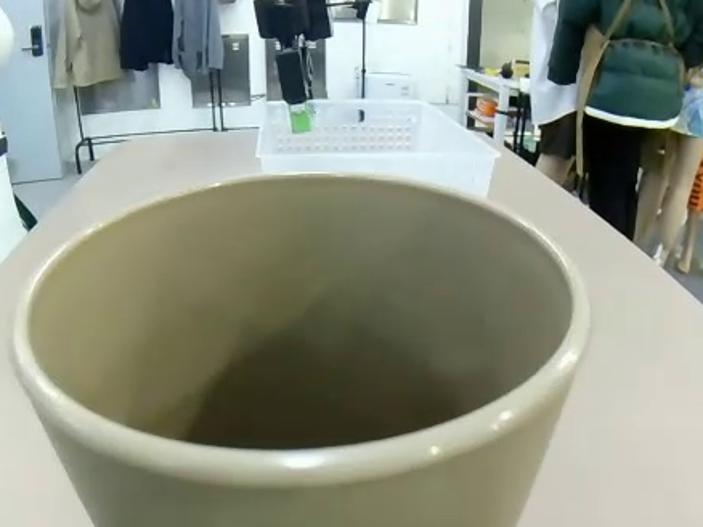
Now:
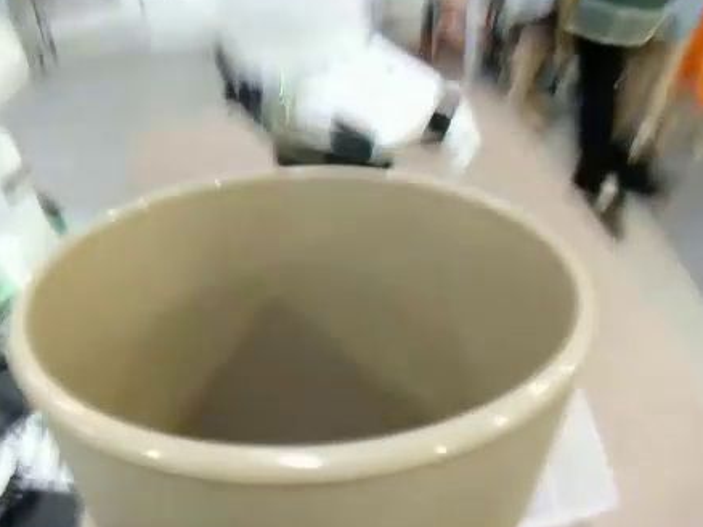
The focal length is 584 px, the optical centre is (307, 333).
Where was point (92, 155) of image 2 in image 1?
hidden
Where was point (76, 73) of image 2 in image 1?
hidden
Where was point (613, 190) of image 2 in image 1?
hidden
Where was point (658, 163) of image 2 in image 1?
hidden
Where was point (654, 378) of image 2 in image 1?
[671, 303]
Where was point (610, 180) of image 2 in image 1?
hidden
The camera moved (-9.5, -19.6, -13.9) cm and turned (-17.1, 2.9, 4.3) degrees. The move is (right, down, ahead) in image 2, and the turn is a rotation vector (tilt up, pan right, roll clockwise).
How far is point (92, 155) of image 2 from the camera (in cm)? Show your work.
Match in image 1: hidden, so can't triangulate
Depth: about 235.6 cm
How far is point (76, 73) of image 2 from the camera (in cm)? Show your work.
Match in image 1: hidden, so can't triangulate
Depth: about 301.3 cm
